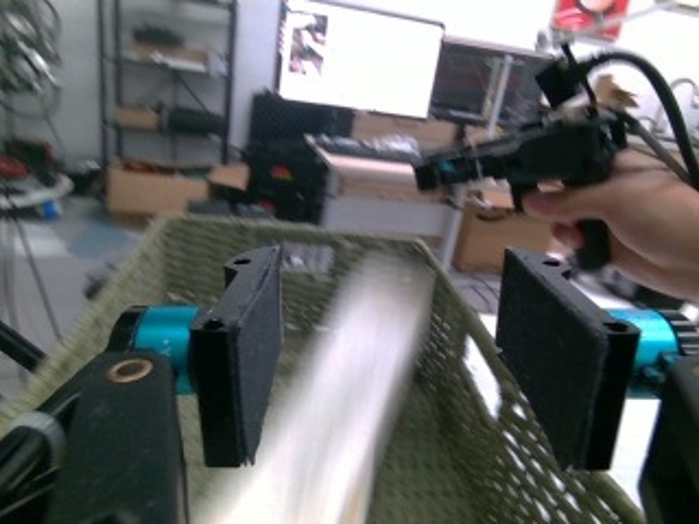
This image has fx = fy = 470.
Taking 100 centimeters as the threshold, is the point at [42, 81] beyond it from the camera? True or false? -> True.
